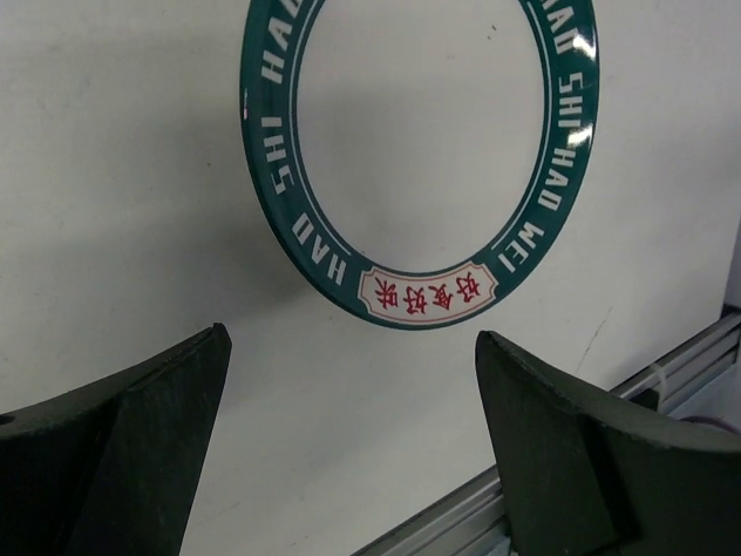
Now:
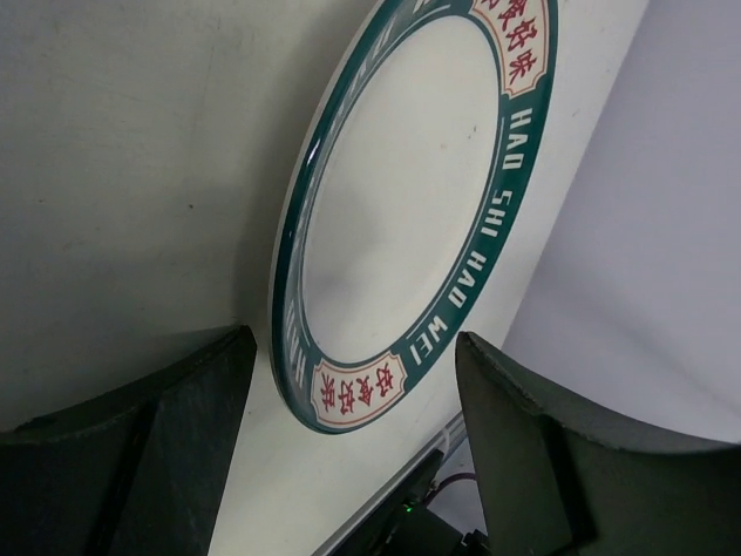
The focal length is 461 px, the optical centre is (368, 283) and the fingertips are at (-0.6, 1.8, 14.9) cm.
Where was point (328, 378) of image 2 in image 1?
[386, 283]
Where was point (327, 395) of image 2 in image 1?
[386, 297]
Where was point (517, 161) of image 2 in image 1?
[572, 38]
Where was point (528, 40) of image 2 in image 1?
out of view
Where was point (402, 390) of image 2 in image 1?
[493, 296]
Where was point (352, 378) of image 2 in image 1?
[422, 285]
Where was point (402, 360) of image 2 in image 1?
[490, 269]
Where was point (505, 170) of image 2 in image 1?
[562, 53]
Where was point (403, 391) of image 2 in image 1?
[495, 297]
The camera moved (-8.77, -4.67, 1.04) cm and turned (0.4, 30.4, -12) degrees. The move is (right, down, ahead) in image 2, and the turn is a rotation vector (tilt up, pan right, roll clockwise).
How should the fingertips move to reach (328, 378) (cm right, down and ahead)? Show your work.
Same point in image 1: (386, 283)
Lens distortion: small
Without the rotation = (386, 283) rotated by (-0.4, -30.4, 12) degrees = (122, 262)
Disparity in x = 122 - 328 = -206 px
Pixels from centre = 122 - 368 = -246 px
Depth = (focal length × move right - pixels from centre × move ahead) / disparity = (461 × (-8.77) - (-246) × 1.04) / (-206) = (-4042.97 - (-255.84)) / (-206) = -3787.13 / (-206) = 18.4 cm
Right of the camera = (x - centre x) × depth / focal length = (328 - 368) × 18.4 / 461 = -1.6 cm
Down from the camera = (y - centre y) × depth / focal length = (378 - 283) × 18.4 / 461 = 3.8 cm
Offset = (right, down, depth) - fingertips = (-1.6, 3.8, 18.4) - (-0.6, 1.8, 14.9) = (-1.0, 2.0, 3.5) cm
Would closing now pinch that exact spot? no
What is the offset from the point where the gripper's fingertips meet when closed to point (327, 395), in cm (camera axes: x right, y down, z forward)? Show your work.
Same point in image 1: (386, 297)
Lens distortion: small
Without the rotation = (386, 297) rotated by (-0.4, -30.4, 12) degrees = (119, 278)
Disparity in x = 119 - 327 = -208 px
Pixels from centre = 119 - 368 = -249 px
Depth = (focal length × move right - pixels from centre × move ahead) / disparity = (461 × (-8.77) - (-249) × 1.04) / (-208) = (-4042.97 - (-258.96)) / (-208) = -3784.01 / (-208) = 18.2 cm
Right of the camera = (x - centre x) × depth / focal length = (327 - 368) × 18.2 / 461 = -1.6 cm
Down from the camera = (y - centre y) × depth / focal length = (395 - 283) × 18.2 / 461 = 4.4 cm
Offset = (right, down, depth) - fingertips = (-1.6, 4.4, 18.2) - (-0.6, 1.8, 14.9) = (-1.0, 2.6, 3.3) cm
Would closing now pinch that exact spot? no
